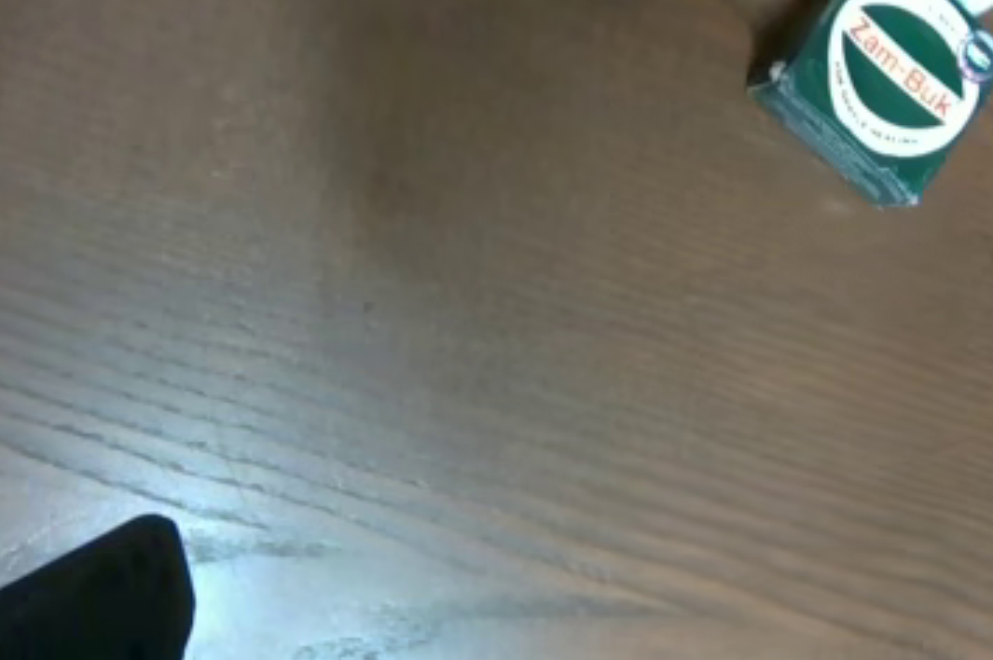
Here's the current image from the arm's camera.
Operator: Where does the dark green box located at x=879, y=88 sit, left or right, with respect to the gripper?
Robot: right
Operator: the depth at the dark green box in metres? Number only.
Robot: 0.285
